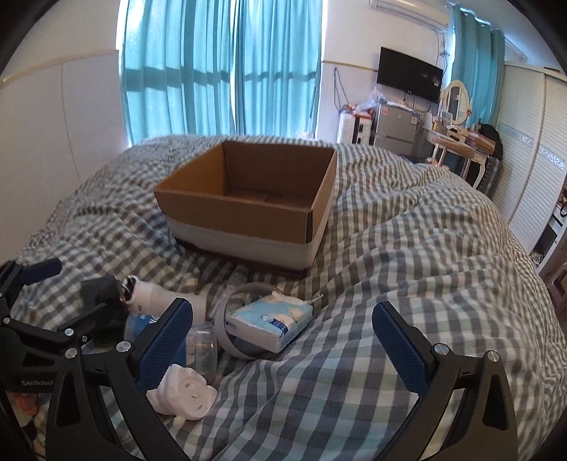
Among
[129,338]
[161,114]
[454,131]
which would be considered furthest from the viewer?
[454,131]

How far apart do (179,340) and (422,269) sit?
0.709ft

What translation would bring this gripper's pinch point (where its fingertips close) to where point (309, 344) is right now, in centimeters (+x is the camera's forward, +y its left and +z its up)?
(2.2, -1.9, -4.4)

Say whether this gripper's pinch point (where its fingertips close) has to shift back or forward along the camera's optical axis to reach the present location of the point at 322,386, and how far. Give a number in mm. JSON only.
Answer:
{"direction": "back", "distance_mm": 25}

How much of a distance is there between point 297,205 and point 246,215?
17.7 centimetres

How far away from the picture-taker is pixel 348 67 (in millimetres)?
1628

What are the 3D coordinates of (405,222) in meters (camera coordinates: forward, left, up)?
(0.302, -0.191, 0.024)

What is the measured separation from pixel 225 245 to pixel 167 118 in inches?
52.06

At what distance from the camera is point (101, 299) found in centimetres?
14.8

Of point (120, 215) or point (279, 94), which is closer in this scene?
point (120, 215)

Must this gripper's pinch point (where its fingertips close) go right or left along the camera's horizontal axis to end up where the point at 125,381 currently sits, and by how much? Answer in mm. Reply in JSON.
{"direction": "left", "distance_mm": 47}

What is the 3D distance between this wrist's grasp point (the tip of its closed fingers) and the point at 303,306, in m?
0.080

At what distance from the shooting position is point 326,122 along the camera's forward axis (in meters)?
2.076

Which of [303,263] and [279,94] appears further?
[279,94]

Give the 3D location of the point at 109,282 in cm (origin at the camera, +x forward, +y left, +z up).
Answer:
(16.1, 17.0, -4.3)

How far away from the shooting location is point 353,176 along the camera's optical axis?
47.4 cm

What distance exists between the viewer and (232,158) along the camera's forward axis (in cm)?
39.6

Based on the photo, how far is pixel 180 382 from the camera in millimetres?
127

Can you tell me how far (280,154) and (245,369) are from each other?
12.99 inches

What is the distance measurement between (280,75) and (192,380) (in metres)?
2.535

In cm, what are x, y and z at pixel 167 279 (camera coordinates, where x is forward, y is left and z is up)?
(25.2, 15.0, -5.4)

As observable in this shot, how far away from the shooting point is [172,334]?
0.254 feet

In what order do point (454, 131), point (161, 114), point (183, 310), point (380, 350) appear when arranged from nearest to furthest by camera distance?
1. point (183, 310)
2. point (380, 350)
3. point (161, 114)
4. point (454, 131)

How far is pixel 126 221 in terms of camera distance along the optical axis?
0.275 m

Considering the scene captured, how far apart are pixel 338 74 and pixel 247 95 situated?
102.1cm

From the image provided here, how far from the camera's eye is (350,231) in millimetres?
324

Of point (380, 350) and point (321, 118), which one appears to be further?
point (321, 118)
